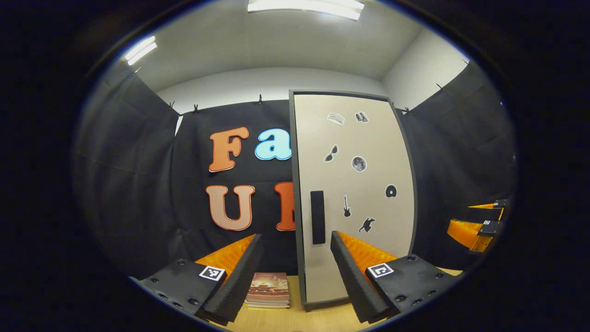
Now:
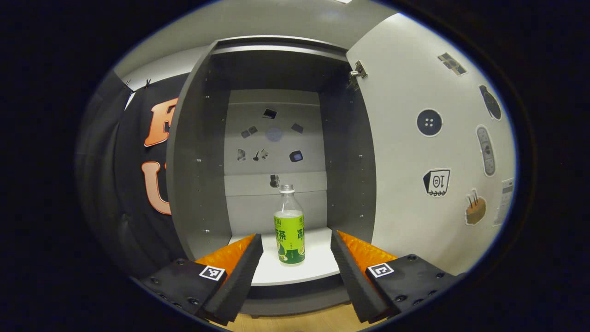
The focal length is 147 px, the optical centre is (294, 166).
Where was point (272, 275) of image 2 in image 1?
hidden
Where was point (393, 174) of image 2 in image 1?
[410, 192]
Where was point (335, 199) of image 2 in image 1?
hidden
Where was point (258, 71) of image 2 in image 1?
hidden
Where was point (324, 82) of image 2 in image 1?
hidden
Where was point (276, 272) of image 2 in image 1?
hidden
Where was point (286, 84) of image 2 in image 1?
hidden
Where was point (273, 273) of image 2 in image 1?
hidden
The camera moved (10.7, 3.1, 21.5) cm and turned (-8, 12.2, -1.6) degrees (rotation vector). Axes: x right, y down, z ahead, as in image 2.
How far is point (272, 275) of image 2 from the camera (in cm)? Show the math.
Same point in image 1: hidden, so can't triangulate
Estimated depth ≈ 21.7 cm
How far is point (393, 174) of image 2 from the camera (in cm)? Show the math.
Same point in image 1: (410, 192)
Lens distortion: too large to triangulate
Estimated depth ≈ 21.2 cm
